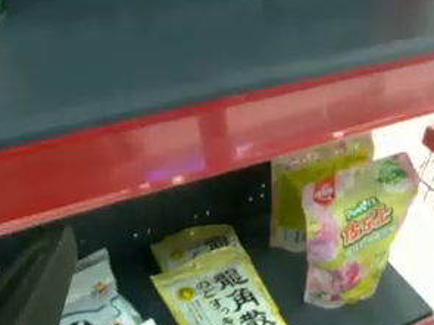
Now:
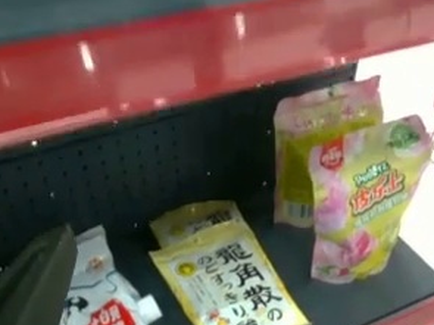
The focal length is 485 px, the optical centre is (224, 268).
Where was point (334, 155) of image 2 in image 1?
[326, 191]
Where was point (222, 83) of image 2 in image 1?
[224, 162]
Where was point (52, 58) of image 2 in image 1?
[77, 148]
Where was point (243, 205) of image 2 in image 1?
[240, 229]
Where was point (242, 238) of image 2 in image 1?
[238, 264]
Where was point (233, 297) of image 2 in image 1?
[229, 322]
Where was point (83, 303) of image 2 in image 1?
out of view
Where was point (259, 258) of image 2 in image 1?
[255, 283]
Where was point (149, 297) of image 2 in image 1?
[150, 321]
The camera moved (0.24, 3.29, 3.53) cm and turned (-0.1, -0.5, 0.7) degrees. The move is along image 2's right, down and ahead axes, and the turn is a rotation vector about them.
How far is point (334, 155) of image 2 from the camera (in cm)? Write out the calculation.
In image 1: (326, 191)
Lens distortion: small
With the camera's turn undone = (326, 191) rotated by (0.1, 0.5, -0.7) degrees = (330, 189)
Disparity in y = 189 - 155 = 34 px
Pixels from centre = 189 - 268 = -79 px
Depth = (focal length * move down - pixels from centre * move ahead) / disparity = (485 * 3.29 - (-79) * 3.53) / 34 = (1595.65 - (-278.87)) / 34 = 1874.52 / 34 = 55.1 cm
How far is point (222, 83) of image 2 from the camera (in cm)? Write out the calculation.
In image 1: (224, 162)
Lens distortion: small
With the camera's turn undone = (224, 162) rotated by (0.1, 0.5, -0.7) degrees = (227, 161)
Disparity in y = 161 - 83 = 78 px
Pixels from centre = 161 - 268 = -107 px
Depth = (focal length * move down - pixels from centre * move ahead) / disparity = (485 * 3.29 - (-107) * 3.53) / 78 = (1595.65 - (-377.71)) / 78 = 1973.36 / 78 = 25.3 cm
